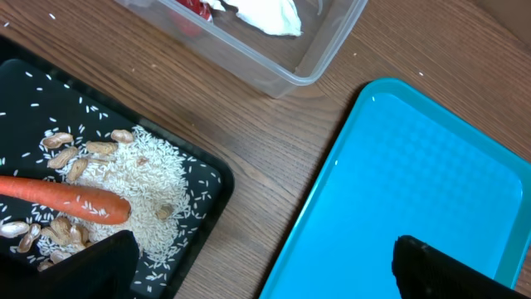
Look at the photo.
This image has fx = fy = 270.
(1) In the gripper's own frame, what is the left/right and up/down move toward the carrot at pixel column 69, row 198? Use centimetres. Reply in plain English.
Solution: Aligning the claw with the carrot at pixel column 69, row 198 in gripper coordinates takes 18.5 cm to the left and 7.9 cm down.
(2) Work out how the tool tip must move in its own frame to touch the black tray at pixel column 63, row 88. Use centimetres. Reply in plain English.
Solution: 20.8 cm to the left, 0.9 cm up and 20.2 cm forward in the hand's frame.
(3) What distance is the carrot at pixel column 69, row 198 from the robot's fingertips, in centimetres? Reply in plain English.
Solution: The gap is 24.1 cm.
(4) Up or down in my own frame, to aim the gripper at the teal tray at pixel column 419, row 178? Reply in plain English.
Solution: To aim directly at the teal tray at pixel column 419, row 178, the end effector must shift, in its own frame, down.
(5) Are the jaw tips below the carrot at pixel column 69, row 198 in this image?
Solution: Yes.
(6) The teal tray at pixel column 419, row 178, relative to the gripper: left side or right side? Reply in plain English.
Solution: Right!
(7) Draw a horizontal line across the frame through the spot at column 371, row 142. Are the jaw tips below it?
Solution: Yes.
